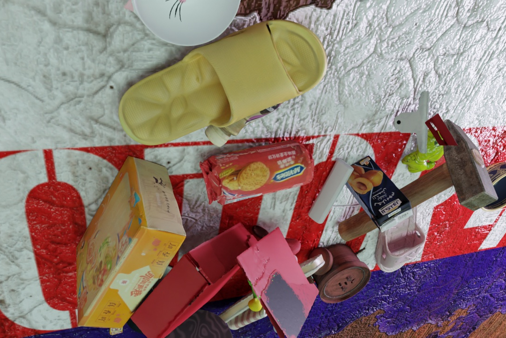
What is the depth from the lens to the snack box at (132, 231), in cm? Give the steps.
Edge pixels: (166, 168), (78, 325)
Physical span parallel to the image plane ≈ 25.4 cm
Apparent span = √((166 - 78)² + (325 - 168)²) = 180 px
Focal length ≈ 430 px
Depth = focal length · physical span / apparent span = 430 · 25.4 / 180 = 60.7 cm
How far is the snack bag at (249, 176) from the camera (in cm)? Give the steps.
Edge pixels: (204, 183), (313, 160)
Physical span parallel to the image plane ≈ 16.9 cm
Apparent span = √((313 - 204)² + (183 - 160)²) = 111 px
Depth = focal length · physical span / apparent span = 430 · 16.9 / 111 = 65.5 cm
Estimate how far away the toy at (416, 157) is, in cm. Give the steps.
Edge pixels: (436, 141), (409, 171)
Physical span parallel to the image plane ≈ 7.5 cm
Apparent span = √((436 - 409)² + (171 - 141)²) = 40 px
Depth = focal length · physical span / apparent span = 430 · 7.5 / 40 = 80.6 cm
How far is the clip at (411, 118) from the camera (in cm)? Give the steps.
Edge pixels: (423, 91), (421, 153)
Physical span parallel to the image plane ≈ 10.2 cm
Apparent span = √((423 - 421)² + (153 - 91)²) = 62 px
Depth = focal length · physical span / apparent span = 430 · 10.2 / 62 = 70.7 cm
